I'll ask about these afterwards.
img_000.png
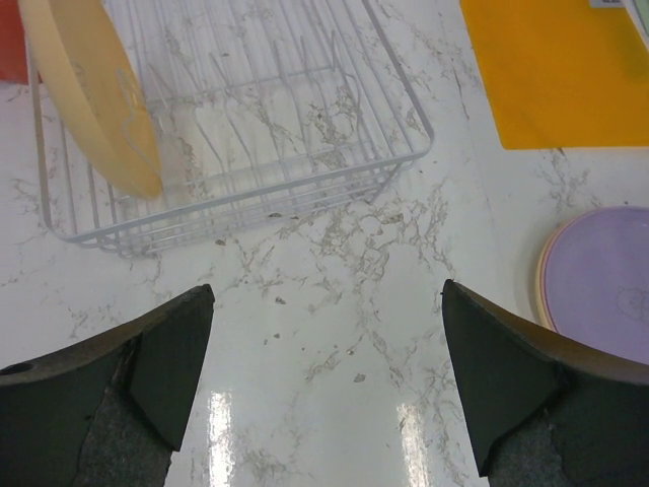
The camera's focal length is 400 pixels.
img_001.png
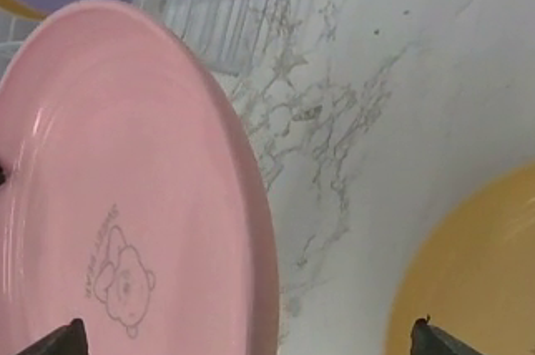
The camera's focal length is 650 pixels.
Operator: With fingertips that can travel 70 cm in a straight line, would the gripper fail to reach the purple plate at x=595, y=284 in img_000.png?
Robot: No
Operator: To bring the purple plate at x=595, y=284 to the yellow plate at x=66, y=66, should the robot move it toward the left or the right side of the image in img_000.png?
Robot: Left
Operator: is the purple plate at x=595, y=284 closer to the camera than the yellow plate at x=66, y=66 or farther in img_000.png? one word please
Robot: Farther
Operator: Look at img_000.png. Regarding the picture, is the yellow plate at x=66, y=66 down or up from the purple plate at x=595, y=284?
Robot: Up
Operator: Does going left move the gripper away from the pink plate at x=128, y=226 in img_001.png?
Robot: No
